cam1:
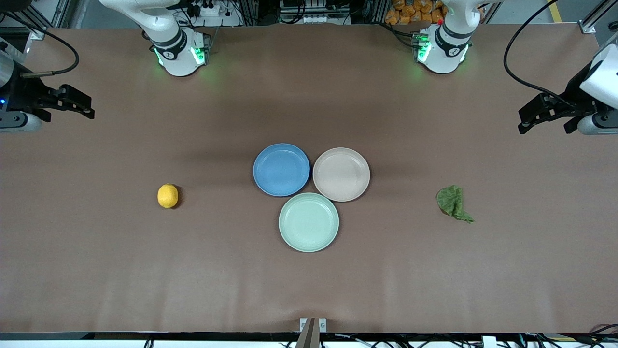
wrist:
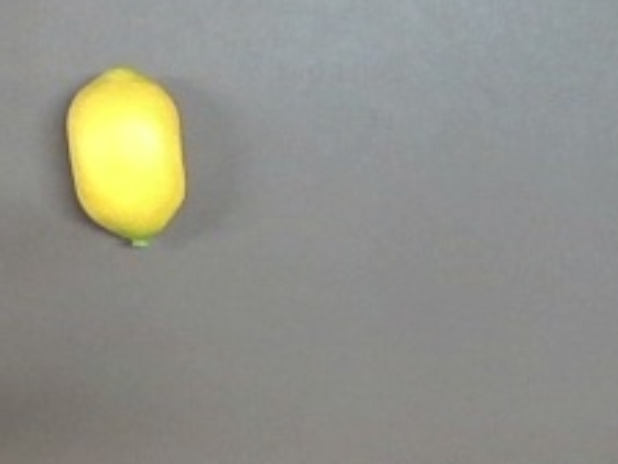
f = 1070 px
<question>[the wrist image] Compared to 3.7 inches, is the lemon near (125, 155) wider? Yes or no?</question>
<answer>no</answer>
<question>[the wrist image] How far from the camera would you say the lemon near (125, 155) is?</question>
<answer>21 inches</answer>
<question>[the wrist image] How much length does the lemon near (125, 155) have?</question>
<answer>3 inches</answer>
